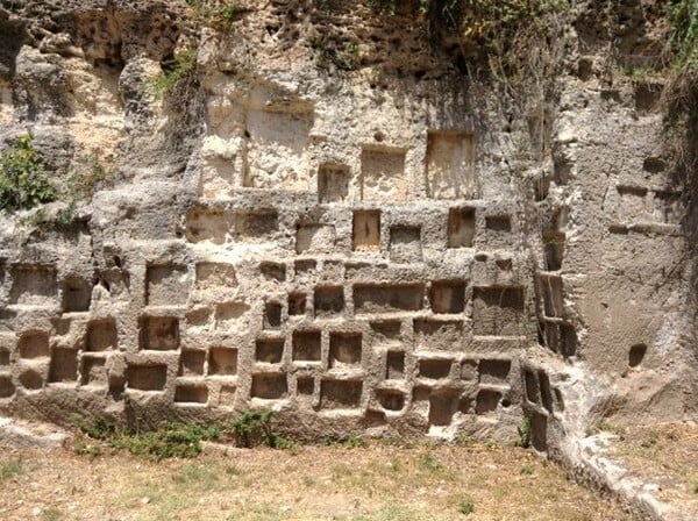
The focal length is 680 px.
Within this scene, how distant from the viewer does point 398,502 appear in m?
5.50

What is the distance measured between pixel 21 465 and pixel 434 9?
6151mm

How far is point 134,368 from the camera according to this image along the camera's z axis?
6.86 meters

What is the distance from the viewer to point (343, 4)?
289 inches

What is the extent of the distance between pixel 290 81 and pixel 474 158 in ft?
7.11

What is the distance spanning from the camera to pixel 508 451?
670cm

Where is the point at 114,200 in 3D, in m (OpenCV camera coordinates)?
(-2.44, -0.62, 7.03)

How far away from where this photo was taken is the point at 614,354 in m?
6.22

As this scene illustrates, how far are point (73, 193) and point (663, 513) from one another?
6381mm

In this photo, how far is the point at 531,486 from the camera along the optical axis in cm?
584

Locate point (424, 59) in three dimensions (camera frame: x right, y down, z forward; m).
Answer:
(0.83, -2.22, 7.48)

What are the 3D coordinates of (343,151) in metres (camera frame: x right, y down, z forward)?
(-0.06, -1.17, 7.28)

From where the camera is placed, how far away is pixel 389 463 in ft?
20.9

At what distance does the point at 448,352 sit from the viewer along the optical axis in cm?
697

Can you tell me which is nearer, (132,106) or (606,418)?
(606,418)

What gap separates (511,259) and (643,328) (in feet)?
4.73

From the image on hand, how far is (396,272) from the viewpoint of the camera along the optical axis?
7.00m

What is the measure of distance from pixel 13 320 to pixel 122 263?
1.27 m

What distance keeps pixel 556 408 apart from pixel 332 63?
422cm

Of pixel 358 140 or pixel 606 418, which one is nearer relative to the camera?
pixel 606 418
